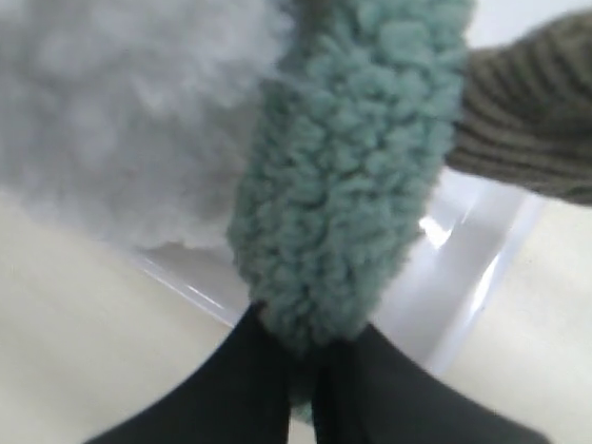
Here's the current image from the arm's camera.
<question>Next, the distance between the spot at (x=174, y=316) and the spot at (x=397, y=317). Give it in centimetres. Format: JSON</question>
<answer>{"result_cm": 8.1}</answer>
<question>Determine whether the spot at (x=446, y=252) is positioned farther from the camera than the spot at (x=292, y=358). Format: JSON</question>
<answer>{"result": true}</answer>
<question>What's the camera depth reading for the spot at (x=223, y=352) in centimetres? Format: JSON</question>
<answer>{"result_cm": 8.4}</answer>
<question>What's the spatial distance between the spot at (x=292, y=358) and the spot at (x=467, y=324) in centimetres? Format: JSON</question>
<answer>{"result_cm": 11.3}</answer>
